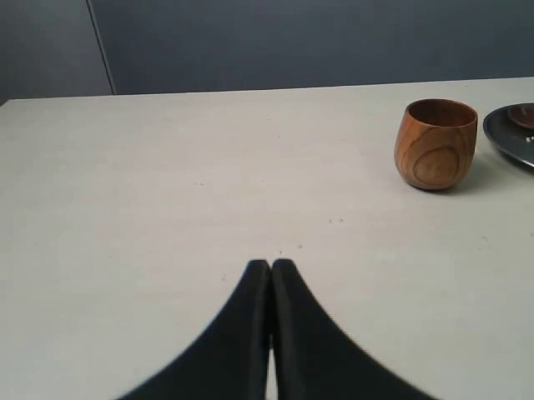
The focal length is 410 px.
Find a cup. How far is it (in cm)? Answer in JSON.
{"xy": [435, 144], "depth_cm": 38.7}
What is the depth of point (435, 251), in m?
0.356
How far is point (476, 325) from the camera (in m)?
0.294
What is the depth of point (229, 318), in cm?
8.4
